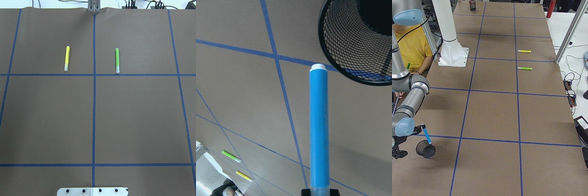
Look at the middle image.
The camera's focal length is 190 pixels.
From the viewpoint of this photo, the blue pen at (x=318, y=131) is 0.14 m away.
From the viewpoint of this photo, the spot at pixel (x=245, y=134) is 0.71 m away.
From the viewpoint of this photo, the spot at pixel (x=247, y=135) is 0.71 m away.
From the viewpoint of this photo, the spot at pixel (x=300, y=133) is 0.49 m away.
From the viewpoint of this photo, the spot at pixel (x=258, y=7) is 0.30 m away.
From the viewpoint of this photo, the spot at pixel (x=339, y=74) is 0.30 m away.
